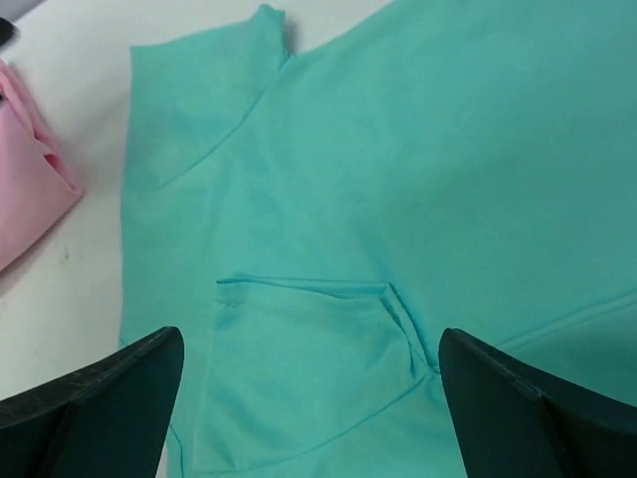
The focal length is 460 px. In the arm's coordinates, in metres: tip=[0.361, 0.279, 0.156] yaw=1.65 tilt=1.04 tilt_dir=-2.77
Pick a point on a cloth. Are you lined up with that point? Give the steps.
Cloth: pixel (472, 156)
Where the gripper would land if it went straight down: (408, 328)
Error right in the image ~ 0.042 m
Error up in the image ~ 0.106 m
Image right, in the arm's axes = (cos(yaw), sin(yaw)) = (cos(1.65), sin(1.65)) = (-0.079, 0.997)
Image up, in the arm's axes = (-sin(yaw), cos(yaw)) = (-0.997, -0.079)
Move = error right * image right + error up * image up = 0.042 * (-0.079, 0.997) + 0.106 * (-0.997, -0.079) = (-0.109, 0.034) m
Goal = tip + move = (0.361, 0.279) + (-0.109, 0.034) = (0.252, 0.313) m
Length of the move = sqrt((-0.109)**2 + 0.034**2) = 0.114 m
Lined up (within 0.02 m)? 0.114 >= 0.02, so no
